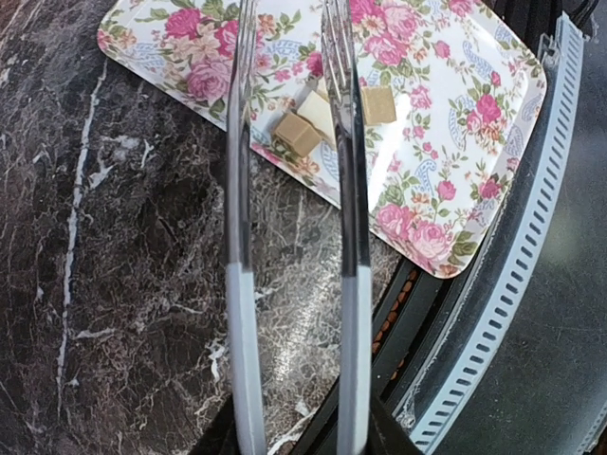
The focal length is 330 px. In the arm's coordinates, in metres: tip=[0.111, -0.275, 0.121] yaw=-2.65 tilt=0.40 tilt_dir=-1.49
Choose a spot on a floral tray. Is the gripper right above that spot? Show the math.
Floral tray: at (469, 85)
Spot straight below the gripper: (272, 305)
Offset right in the image: about 0.148 m
Offset up in the image: about 0.152 m
Image right, in the arm's axes = (cos(yaw), sin(yaw)) = (cos(-2.65), sin(-2.65)) = (-0.882, -0.472)
Image up, in the arm's axes = (-sin(yaw), cos(yaw)) = (0.472, -0.882)
Move = offset right * image right + offset up * image up = 0.148 * (-0.882, -0.472) + 0.152 * (0.472, -0.882) = (-0.059, -0.204) m
Target = tip + move = (0.111, -0.275) + (-0.059, -0.204) = (0.052, -0.479) m
Length of the move = sqrt((-0.059)^2 + (-0.204)^2) = 0.212 m
Lined up (within 0.02 m)? 0.212 >= 0.02, so no
